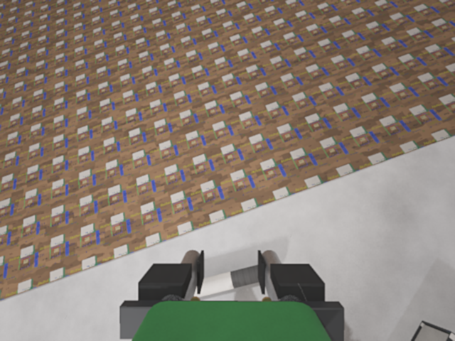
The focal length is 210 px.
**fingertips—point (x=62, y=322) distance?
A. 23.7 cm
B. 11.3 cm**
A.

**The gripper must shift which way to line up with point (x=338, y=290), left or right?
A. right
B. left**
A.

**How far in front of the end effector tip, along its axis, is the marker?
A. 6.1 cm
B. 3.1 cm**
A.

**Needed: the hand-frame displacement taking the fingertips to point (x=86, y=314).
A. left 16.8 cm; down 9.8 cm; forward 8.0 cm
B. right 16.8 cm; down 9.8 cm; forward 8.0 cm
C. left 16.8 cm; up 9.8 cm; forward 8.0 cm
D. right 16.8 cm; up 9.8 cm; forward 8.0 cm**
A.

